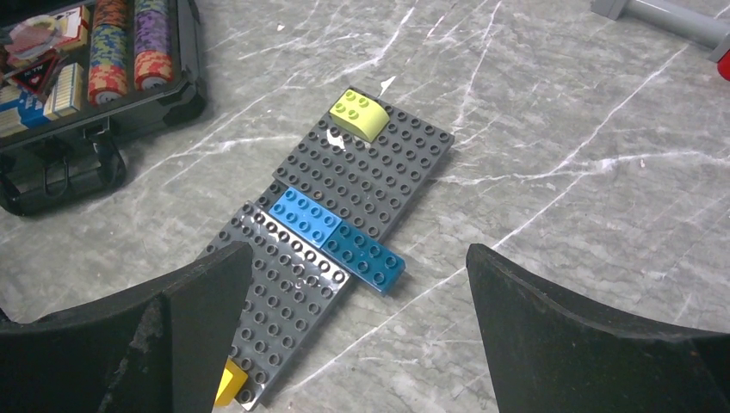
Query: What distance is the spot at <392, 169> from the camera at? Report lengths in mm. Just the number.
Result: 347
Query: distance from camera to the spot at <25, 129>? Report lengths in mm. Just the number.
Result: 392
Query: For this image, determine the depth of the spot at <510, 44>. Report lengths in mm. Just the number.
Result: 415
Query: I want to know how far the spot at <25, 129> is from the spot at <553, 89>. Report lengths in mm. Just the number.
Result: 557
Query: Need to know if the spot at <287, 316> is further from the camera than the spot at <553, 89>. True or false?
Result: false
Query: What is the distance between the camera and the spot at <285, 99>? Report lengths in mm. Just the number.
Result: 429
